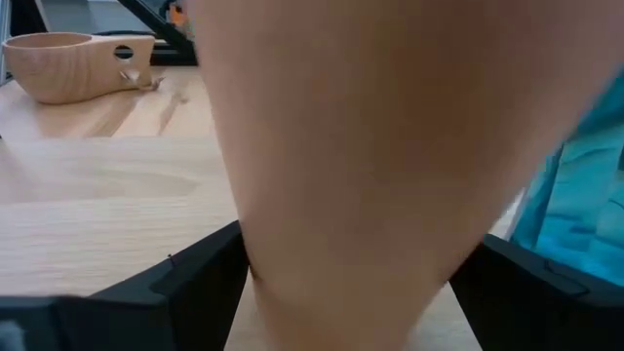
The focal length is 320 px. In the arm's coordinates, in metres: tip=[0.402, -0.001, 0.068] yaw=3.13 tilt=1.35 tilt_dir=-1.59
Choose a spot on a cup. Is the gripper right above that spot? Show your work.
Cup: pixel (65, 67)
Going straight down, the gripper lands at: (335, 295)
Offset right in the image ~ -0.284 m
Offset up in the image ~ 0.274 m
Image right, in the arm's axes = (cos(yaw), sin(yaw)) = (cos(3.13), sin(3.13)) = (-1.000, 0.012)
Image up, in the arm's axes = (-sin(yaw), cos(yaw)) = (-0.012, -1.000)
Move = offset right * image right + offset up * image up = -0.284 * (-1.000, 0.012) + 0.274 * (-0.012, -1.000) = (0.281, -0.277) m
Goal = tip + move = (0.402, -0.001) + (0.281, -0.277) = (0.683, -0.278) m
Length of the move = sqrt(0.281**2 + (-0.277)**2) = 0.395 m
Lined up (within 0.02 m)? 0.395 >= 0.02, so no
